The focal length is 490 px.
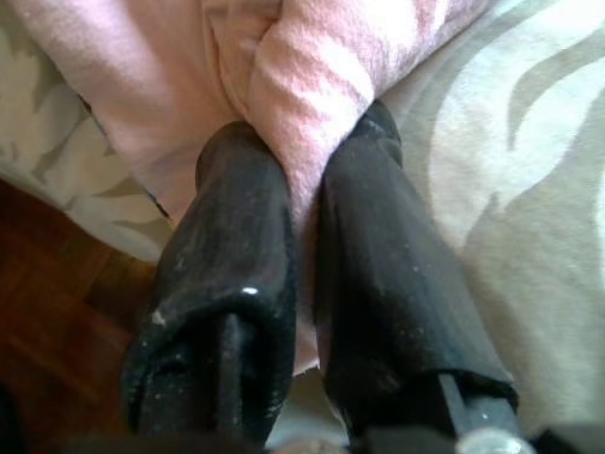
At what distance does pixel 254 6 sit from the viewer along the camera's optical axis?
8.1 cm

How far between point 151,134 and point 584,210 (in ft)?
0.302

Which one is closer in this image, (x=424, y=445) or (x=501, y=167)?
(x=424, y=445)

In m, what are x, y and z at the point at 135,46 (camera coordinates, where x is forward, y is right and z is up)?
(0.100, -0.037, 0.040)

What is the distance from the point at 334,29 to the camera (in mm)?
75

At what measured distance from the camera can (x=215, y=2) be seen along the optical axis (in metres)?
0.088

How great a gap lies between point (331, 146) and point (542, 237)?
4.4 centimetres

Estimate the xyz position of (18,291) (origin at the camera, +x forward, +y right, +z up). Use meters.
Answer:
(0.557, -0.342, -0.078)

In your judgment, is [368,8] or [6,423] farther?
[6,423]

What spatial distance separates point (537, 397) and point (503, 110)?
54 mm

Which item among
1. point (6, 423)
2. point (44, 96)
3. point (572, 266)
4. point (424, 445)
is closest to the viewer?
point (424, 445)

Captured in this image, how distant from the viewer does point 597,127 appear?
0.312ft

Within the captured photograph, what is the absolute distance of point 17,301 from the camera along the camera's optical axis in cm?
55.6

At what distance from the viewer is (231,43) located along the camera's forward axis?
0.087 meters

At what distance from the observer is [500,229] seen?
3.57 inches

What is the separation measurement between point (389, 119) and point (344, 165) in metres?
0.023

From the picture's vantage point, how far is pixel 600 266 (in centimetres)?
8.6

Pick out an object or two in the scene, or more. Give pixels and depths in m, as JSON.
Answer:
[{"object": "blanket", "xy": [306, 53], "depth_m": 0.073}]
